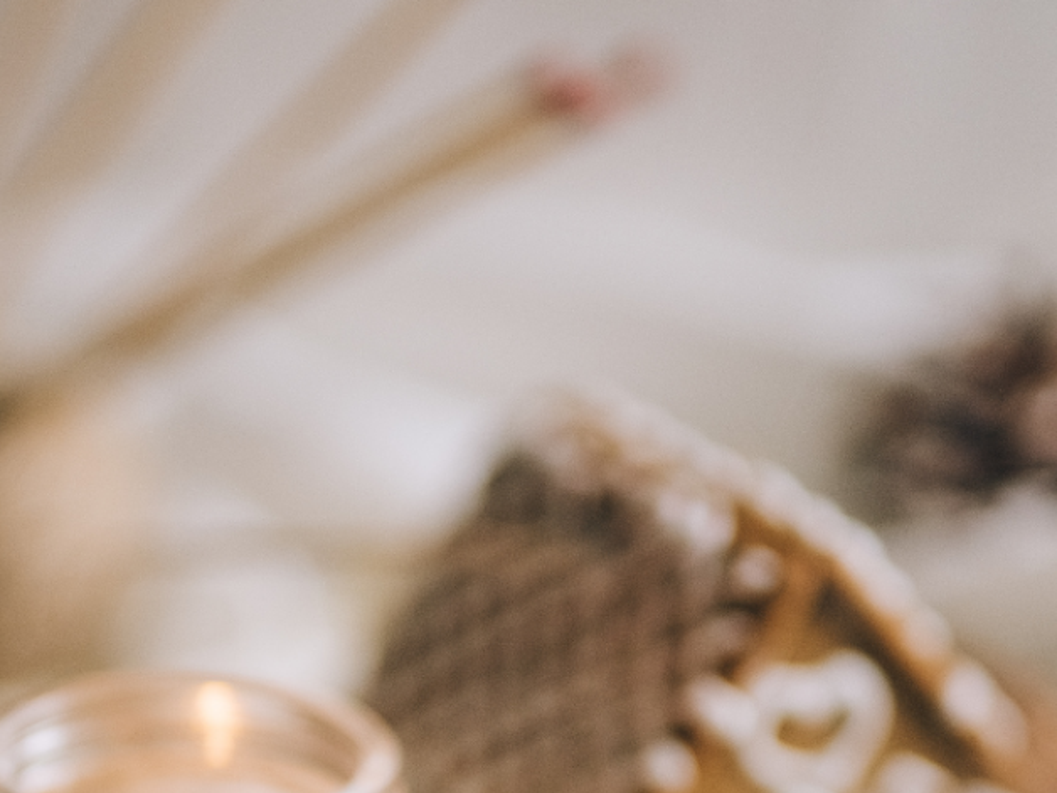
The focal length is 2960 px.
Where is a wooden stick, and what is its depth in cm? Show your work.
Location: (374, 201)
Edges: (27, 386), (648, 56)
Size in pixels = sqrt((648 - 27)^2 + (386 - 56)^2) = 703 px
Real size ≈ 10.3 cm
Distance = focal length * real size / size in pixels = 2960 * 10.3 / 703 = 43.4 cm
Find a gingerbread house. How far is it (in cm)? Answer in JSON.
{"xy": [692, 734], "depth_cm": 39.7}
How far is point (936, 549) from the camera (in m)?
0.505
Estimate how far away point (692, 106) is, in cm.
58.1
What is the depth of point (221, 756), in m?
0.371
